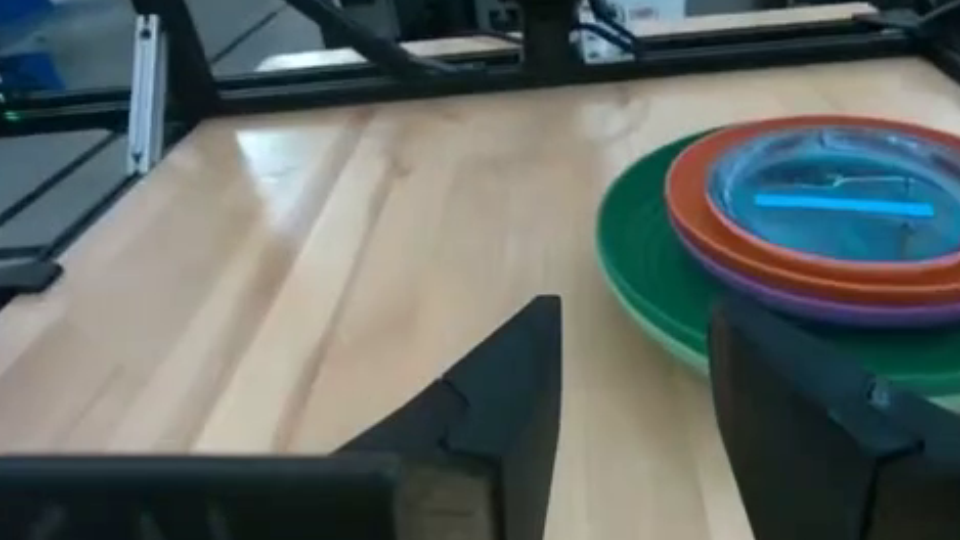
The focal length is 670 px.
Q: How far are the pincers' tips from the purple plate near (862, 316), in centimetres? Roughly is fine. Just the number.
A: 21
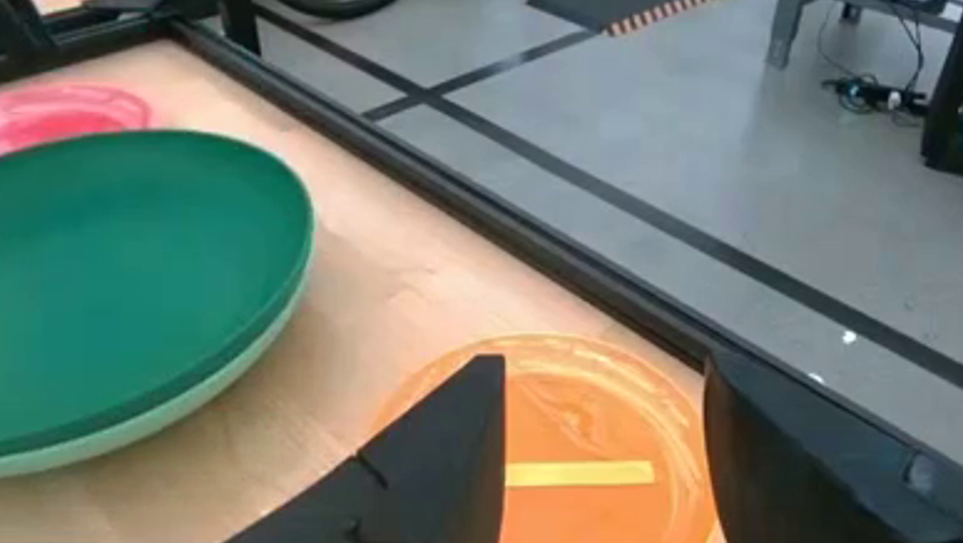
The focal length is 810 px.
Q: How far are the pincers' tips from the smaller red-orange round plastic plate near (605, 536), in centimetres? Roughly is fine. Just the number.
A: 25
